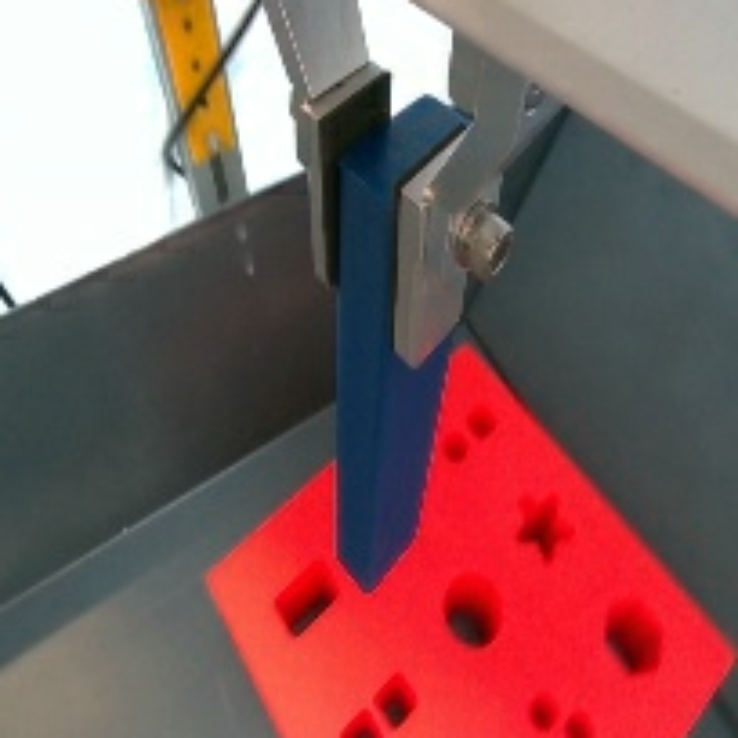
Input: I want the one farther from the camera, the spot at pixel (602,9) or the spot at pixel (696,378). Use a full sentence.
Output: Of the spot at pixel (602,9) and the spot at pixel (696,378), the one sitting further away is the spot at pixel (696,378).
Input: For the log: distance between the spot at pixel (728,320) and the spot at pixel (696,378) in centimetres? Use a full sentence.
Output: The estimated distance from the spot at pixel (696,378) to the spot at pixel (728,320) is 3.4 centimeters.
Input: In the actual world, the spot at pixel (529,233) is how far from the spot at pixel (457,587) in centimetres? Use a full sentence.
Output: A string stretched from the spot at pixel (529,233) to the spot at pixel (457,587) would measure 23.4 centimeters.
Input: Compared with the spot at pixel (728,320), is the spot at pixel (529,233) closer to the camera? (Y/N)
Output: N
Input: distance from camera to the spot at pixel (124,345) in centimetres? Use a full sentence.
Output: The camera is separated from the spot at pixel (124,345) by 36.5 centimeters.
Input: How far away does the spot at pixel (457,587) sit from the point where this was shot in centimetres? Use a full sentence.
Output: From where the picture was taken, the spot at pixel (457,587) is about 35.8 centimeters away.
